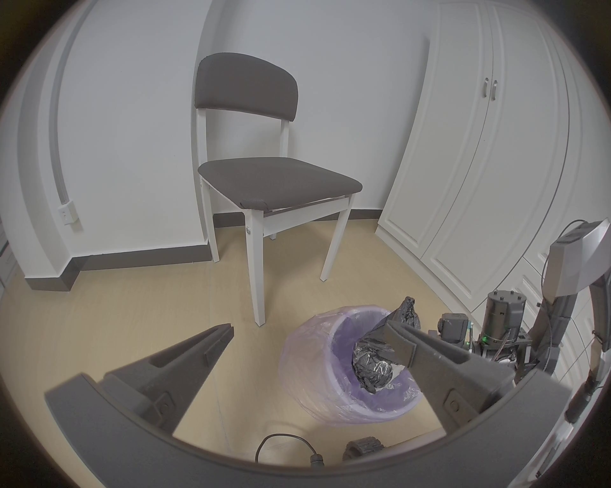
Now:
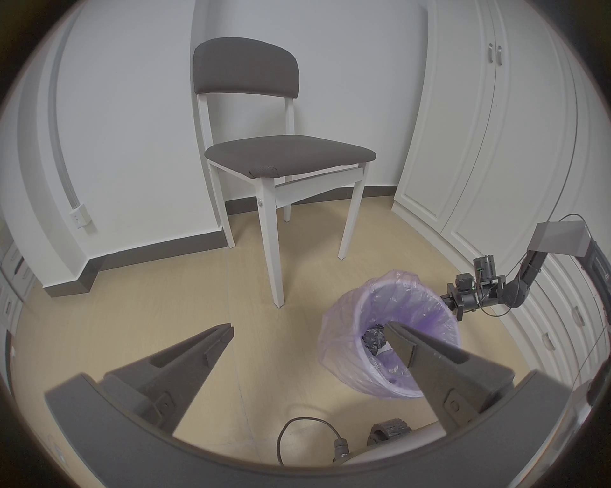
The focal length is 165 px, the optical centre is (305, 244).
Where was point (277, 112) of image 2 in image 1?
[272, 133]
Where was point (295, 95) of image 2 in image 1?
[292, 118]
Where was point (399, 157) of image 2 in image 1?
[386, 183]
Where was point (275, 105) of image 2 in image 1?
[271, 126]
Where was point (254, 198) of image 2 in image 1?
[242, 217]
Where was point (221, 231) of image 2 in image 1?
[207, 244]
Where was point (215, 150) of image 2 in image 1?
[209, 169]
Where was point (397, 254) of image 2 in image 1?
[377, 277]
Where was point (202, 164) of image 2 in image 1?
[194, 178]
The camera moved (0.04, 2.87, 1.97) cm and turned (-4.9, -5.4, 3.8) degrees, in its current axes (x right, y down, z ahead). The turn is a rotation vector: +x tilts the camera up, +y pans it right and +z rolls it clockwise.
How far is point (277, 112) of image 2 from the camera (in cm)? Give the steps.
Same point in image 1: (272, 133)
Lens distortion: too large to triangulate
Estimated depth ~ 65.6 cm
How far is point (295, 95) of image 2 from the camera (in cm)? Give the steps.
Same point in image 1: (292, 118)
Lens distortion: too large to triangulate
Estimated depth ~ 50.2 cm
